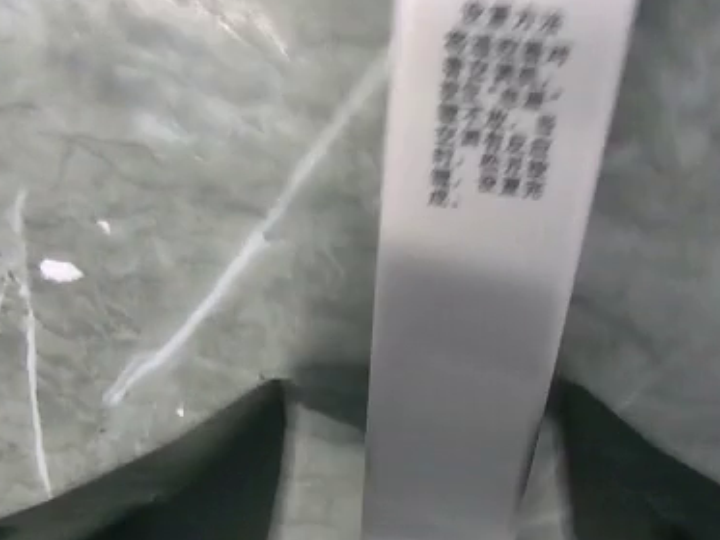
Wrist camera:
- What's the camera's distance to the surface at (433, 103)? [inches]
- about 4.4 inches
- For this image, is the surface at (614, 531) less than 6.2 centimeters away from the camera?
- no
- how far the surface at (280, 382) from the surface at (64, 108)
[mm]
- about 62 millimeters
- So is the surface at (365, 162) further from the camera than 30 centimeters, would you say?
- no
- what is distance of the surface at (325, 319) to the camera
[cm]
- about 14.8 centimeters
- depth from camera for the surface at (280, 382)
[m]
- about 0.151 meters
